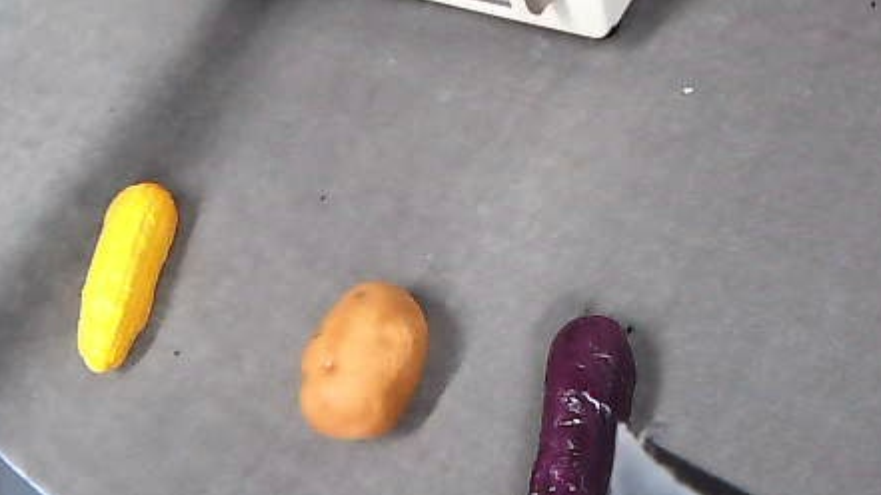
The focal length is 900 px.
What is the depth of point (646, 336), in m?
0.48
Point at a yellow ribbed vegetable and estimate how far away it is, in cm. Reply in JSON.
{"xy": [138, 226], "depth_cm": 59.6}
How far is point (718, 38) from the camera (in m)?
0.54
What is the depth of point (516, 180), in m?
0.55
